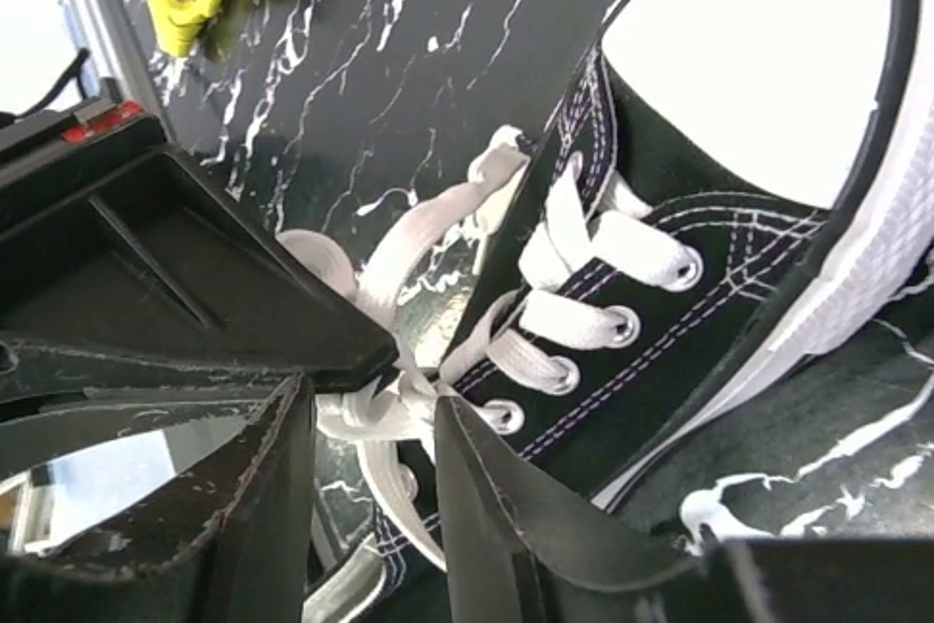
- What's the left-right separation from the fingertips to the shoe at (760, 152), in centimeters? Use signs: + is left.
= -7
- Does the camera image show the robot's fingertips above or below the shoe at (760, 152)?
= below
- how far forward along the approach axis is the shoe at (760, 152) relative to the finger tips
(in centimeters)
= 3
